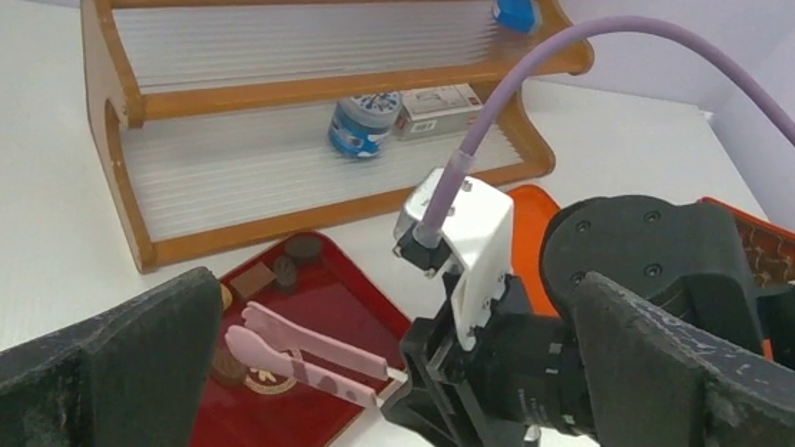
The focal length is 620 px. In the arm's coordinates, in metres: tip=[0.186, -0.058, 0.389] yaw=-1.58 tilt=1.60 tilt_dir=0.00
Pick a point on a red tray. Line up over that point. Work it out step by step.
Red tray: pixel (268, 424)
Spot straight below the gripper: below the picture
Offset right in the picture ≈ 0.019 m
Offset up in the picture ≈ 0.105 m
Picture right, in the arm's axes = (cos(yaw), sin(yaw)) = (cos(-1.58), sin(-1.58)) = (-0.009, -1.000)
Picture up, in the arm's axes = (-sin(yaw), cos(yaw)) = (1.000, -0.009)
Move = offset right · picture right + offset up · picture up = 0.019 · (-0.009, -1.000) + 0.105 · (1.000, -0.009) = (0.105, -0.020) m
Target = tip + move = (0.186, -0.058) + (0.105, -0.020) = (0.291, -0.078) m
Distance to move = √(0.105² + (-0.020)²) = 0.107 m
Lined up before moving (within 0.02 m)? 0.107 ≥ 0.02, so no
